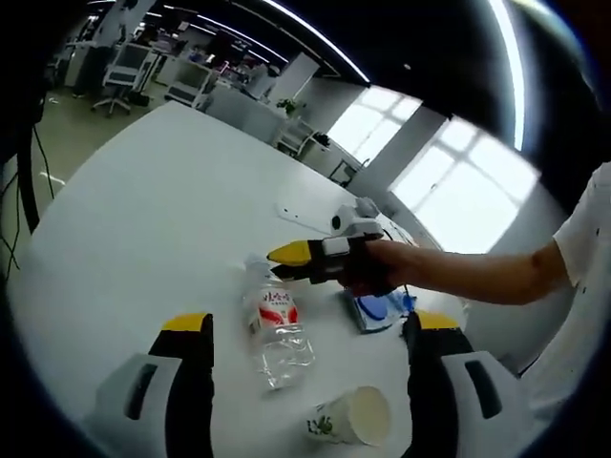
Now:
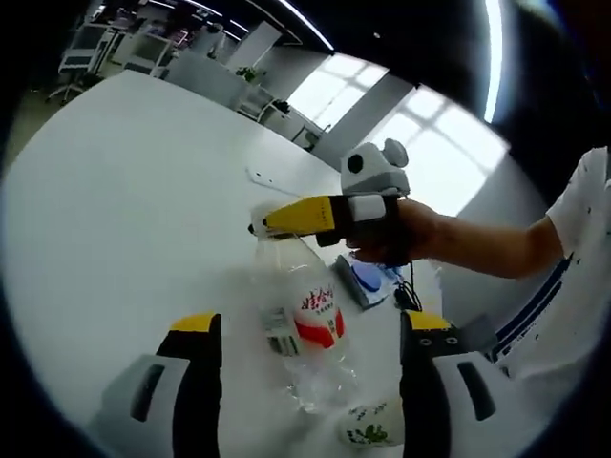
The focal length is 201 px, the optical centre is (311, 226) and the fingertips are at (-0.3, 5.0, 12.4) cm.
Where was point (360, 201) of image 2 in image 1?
[329, 242]
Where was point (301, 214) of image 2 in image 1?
[289, 252]
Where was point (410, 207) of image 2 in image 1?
[378, 245]
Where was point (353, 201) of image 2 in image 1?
[325, 242]
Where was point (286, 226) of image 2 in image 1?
[280, 259]
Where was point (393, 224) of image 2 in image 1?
[363, 258]
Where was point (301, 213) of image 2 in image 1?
[290, 251]
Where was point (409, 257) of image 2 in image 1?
[393, 287]
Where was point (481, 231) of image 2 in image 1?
[465, 259]
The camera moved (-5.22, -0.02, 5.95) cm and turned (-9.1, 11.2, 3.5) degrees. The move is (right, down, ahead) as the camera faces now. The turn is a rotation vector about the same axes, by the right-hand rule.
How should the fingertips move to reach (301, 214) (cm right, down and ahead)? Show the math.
In image 1: (289, 252)
Lens distortion: small
Without the rotation = (289, 252) rotated by (9.1, -11.2, -3.5) degrees = (249, 223)
Shift in x = 249 - 301 = -52 px
Pixels from centre = 249 - 311 = -62 px
Depth = (focal length * move right - pixels from centre * move ahead) / shift = (201 * (-5.22) - (-62) * 5.95) / (-52) = (-1049.22 - (-368.9)) / (-52) = -680.32 / (-52) = 13.1 cm
Right of the camera = (x - centre x) * depth / focal length = (301 - 311) * 13.1 / 201 = -0.7 cm
Down from the camera = (y - centre y) * depth / focal length = (214 - 226) * 13.1 / 201 = -0.8 cm
From the fingertips = (right, down, depth) - fingertips = (-0.7, -0.8, 13.1) - (-0.3, 5.0, 12.4) = (-0.4, -5.8, 0.7) cm
Would closing now pinch that exact spot? no
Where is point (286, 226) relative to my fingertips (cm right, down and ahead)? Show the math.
In image 1: (280, 259)
Lens distortion: small
Without the rotation = (280, 259) rotated by (9.1, -11.2, -3.5) degrees = (240, 231)
Shift in x = 240 - 286 = -46 px
Pixels from centre = 240 - 311 = -71 px
Depth = (focal length * move right - pixels from centre * move ahead) / shift = (201 * (-5.22) - (-71) * 5.95) / (-46) = (-1049.22 - (-422.45)) / (-46) = -626.77 / (-46) = 13.6 cm
Right of the camera = (x - centre x) * depth / focal length = (286 - 311) * 13.6 / 201 = -1.7 cm
Down from the camera = (y - centre y) * depth / focal length = (226 - 226) * 13.6 / 201 = 0.0 cm
From the fingertips = (right, down, depth) - fingertips = (-1.7, 0.0, 13.6) - (-0.3, 5.0, 12.4) = (-1.4, -5.0, 1.2) cm
Would closing now pinch that exact spot? no
